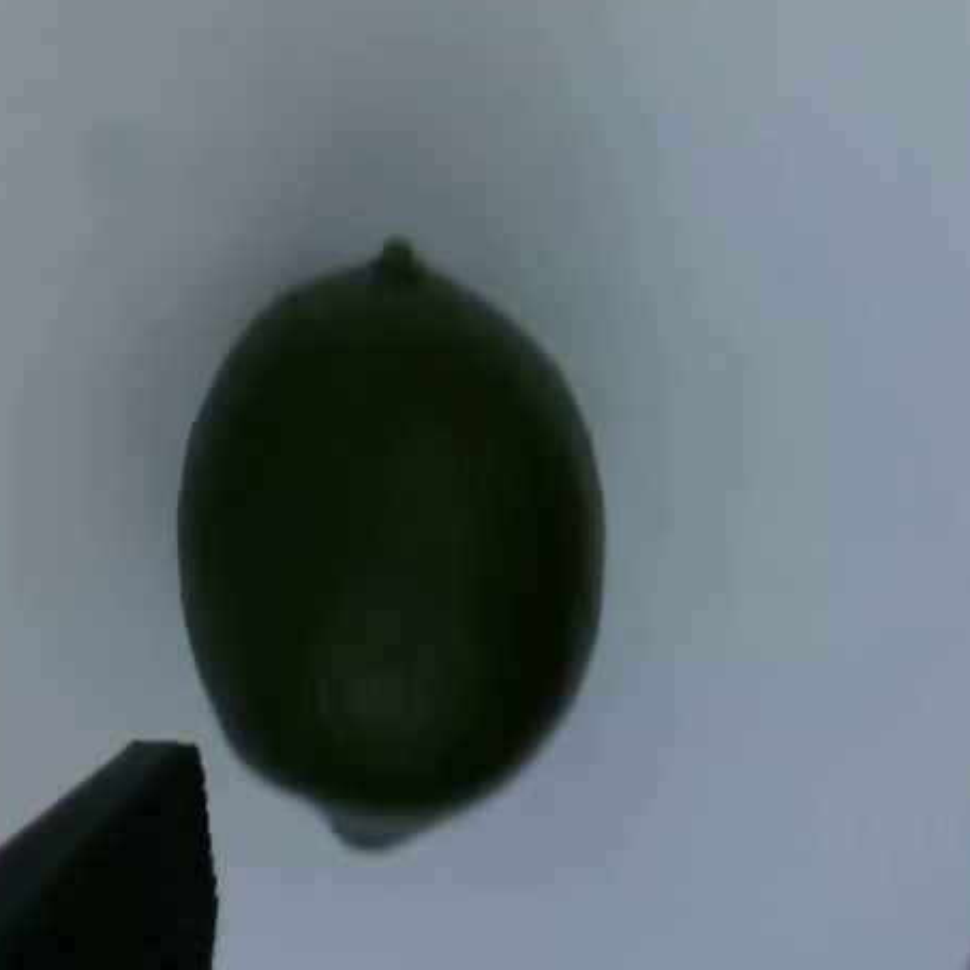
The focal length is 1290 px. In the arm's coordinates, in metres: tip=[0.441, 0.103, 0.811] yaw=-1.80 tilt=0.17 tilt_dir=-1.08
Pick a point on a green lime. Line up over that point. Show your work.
Green lime: pixel (388, 553)
Where the gripper would land: (550, 617)
Offset right in the picture ≈ -0.020 m
Offset up in the picture ≈ 0.010 m
Picture right, in the arm's axes = (cos(yaw), sin(yaw)) = (cos(-1.80), sin(-1.80)) = (-0.227, -0.974)
Picture up, in the arm's axes = (-sin(yaw), cos(yaw)) = (0.974, -0.227)
Move = offset right · picture right + offset up · picture up = -0.020 · (-0.227, -0.974) + 0.010 · (0.974, -0.227) = (0.014, 0.017) m
Target = tip + move = (0.441, 0.103) + (0.014, 0.017) = (0.455, 0.120) m
Distance to move = √(0.014² + 0.017²) = 0.022 m
Lined up before moving (within 0.02 m)? 0.022 ≥ 0.02, so no
